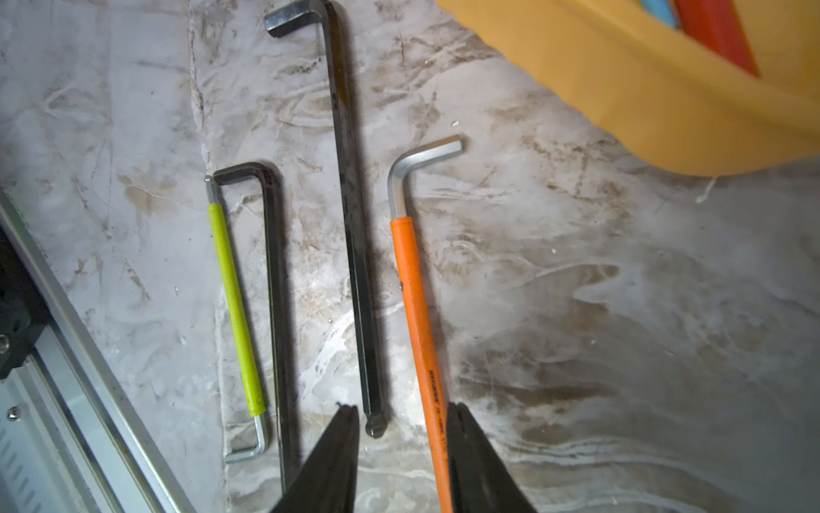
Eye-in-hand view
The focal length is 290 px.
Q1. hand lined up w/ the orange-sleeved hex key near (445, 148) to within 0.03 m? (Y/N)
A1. N

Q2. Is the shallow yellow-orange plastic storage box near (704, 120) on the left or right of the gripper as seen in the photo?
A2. right

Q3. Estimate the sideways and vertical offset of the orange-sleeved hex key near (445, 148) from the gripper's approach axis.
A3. 1.9 cm right; 6.8 cm up

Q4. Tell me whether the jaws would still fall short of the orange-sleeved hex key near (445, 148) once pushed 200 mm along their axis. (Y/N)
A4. N

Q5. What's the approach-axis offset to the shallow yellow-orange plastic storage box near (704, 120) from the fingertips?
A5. ~2.7 cm

